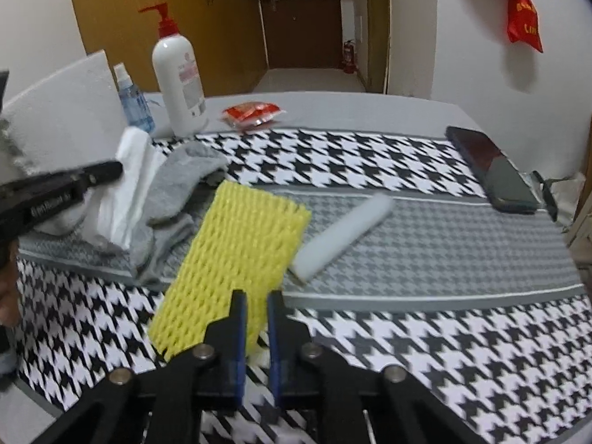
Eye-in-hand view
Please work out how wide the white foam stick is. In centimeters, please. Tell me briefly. Probably around 2.0 cm.
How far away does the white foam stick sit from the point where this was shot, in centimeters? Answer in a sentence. I'd estimate 18.7 cm.
